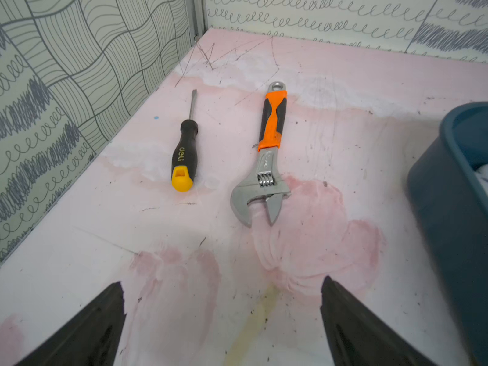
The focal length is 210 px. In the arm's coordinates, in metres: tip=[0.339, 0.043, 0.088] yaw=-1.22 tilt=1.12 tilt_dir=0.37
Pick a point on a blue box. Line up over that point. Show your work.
Blue box: at (467, 222)
Spot straight below the gripper: (228, 314)
Error right in the image ≈ 0.156 m
Error up in the image ≈ 0.041 m
Image right, in the arm's axes = (cos(yaw), sin(yaw)) = (cos(-1.22), sin(-1.22)) = (0.344, -0.939)
Image up, in the arm's axes = (-sin(yaw), cos(yaw)) = (0.939, 0.344)
Move = error right × image right + error up × image up = 0.156 × (0.344, -0.939) + 0.041 × (0.939, 0.344) = (0.092, -0.132) m
Target = tip + move = (0.339, 0.043) + (0.092, -0.132) = (0.431, -0.089) m
Length of the move = √(0.092² + (-0.132)²) = 0.161 m
Lined up already (within 0.02 m)? 0.161 ≥ 0.02, so no
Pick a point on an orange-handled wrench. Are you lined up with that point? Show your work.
Orange-handled wrench: at (267, 159)
Spot straight below the gripper: (228, 314)
Error right in the image ≈ 0.044 m
Error up in the image ≈ 0.128 m
Image right, in the arm's axes = (cos(yaw), sin(yaw)) = (cos(-1.22), sin(-1.22)) = (0.344, -0.939)
Image up, in the arm's axes = (-sin(yaw), cos(yaw)) = (0.939, 0.344)
Move = error right × image right + error up × image up = 0.044 × (0.344, -0.939) + 0.128 × (0.939, 0.344) = (0.135, 0.003) m
Target = tip + move = (0.339, 0.043) + (0.135, 0.003) = (0.474, 0.046) m
Length of the move = √(0.135² + 0.003²) = 0.135 m
Lined up (within 0.02 m)? 0.135 ≥ 0.02, so no
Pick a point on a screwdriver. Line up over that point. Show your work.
Screwdriver: at (184, 159)
Spot straight below the gripper: (228, 314)
Error right in the image ≈ -0.041 m
Error up in the image ≈ 0.119 m
Image right, in the arm's axes = (cos(yaw), sin(yaw)) = (cos(-1.22), sin(-1.22)) = (0.344, -0.939)
Image up, in the arm's axes = (-sin(yaw), cos(yaw)) = (0.939, 0.344)
Move = error right × image right + error up × image up = -0.041 × (0.344, -0.939) + 0.119 × (0.939, 0.344) = (0.098, 0.079) m
Target = tip + move = (0.339, 0.043) + (0.098, 0.079) = (0.437, 0.122) m
Length of the move = √(0.098² + 0.079²) = 0.126 m
Lined up already (within 0.02 m)? 0.126 ≥ 0.02, so no
